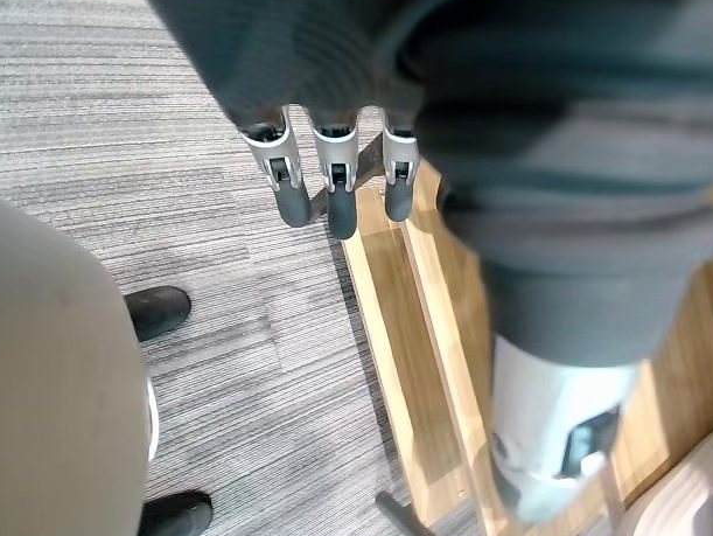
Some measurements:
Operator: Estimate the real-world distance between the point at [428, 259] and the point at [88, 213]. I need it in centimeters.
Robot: Looks like 45.3 centimeters.
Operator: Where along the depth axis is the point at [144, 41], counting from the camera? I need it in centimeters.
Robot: 52.9 centimeters or so.
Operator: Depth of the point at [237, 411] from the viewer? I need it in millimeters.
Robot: 535 millimeters.
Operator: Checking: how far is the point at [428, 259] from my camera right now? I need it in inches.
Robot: I'd estimate 15.2 inches.
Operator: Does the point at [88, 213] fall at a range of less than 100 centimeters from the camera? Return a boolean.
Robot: True
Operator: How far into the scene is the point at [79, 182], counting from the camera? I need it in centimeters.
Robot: Approximately 48.0 centimeters.
